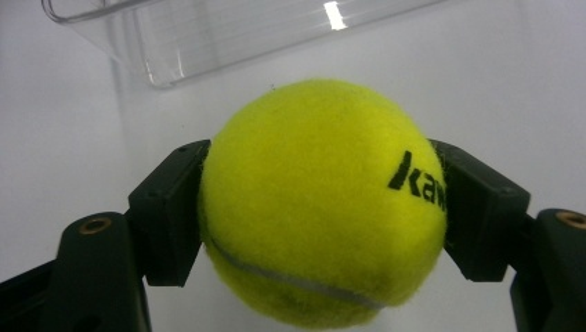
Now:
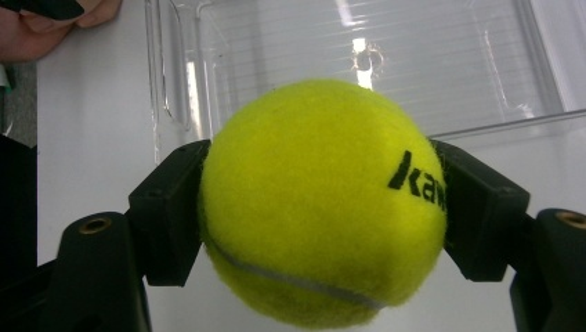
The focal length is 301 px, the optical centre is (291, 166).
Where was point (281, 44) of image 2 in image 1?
out of view
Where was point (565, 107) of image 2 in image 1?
out of view
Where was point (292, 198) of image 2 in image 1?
moved
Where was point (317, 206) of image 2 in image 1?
moved
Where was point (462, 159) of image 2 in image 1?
on the gripper
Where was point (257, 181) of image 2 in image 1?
moved
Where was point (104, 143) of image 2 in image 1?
[25, 63]
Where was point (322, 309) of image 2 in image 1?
on the gripper
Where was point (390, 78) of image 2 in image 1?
out of view
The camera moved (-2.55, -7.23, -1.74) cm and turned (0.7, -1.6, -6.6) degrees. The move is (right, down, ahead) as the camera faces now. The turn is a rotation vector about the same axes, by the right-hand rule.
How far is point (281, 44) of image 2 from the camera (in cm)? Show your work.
In image 1: out of view, so can't triangulate
Depth ≈ 23.2 cm
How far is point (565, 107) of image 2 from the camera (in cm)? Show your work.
In image 1: out of view, so can't triangulate
Depth ≈ 20.4 cm
